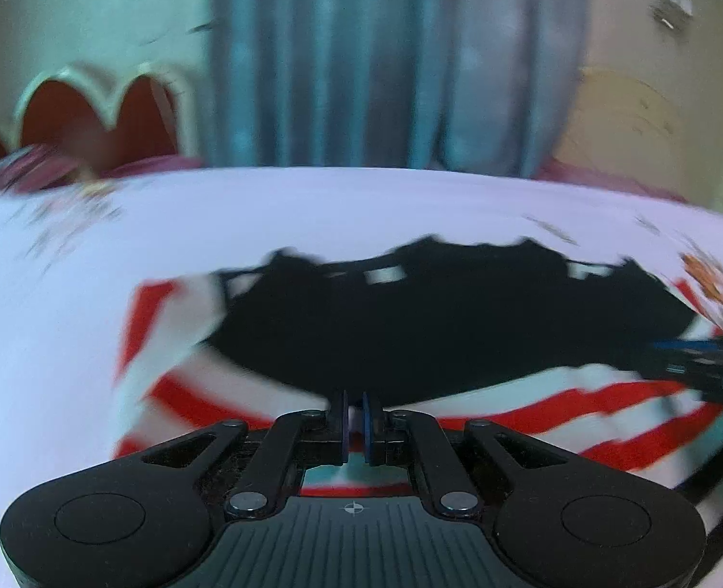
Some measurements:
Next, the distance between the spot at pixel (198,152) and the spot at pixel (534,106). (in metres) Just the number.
1.368
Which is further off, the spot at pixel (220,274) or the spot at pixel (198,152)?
spot at pixel (198,152)
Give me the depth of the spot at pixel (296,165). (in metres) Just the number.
1.355
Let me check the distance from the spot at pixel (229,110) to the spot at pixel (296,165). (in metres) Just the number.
0.354
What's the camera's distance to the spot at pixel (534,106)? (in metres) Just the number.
1.167
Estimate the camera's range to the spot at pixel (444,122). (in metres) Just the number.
1.243
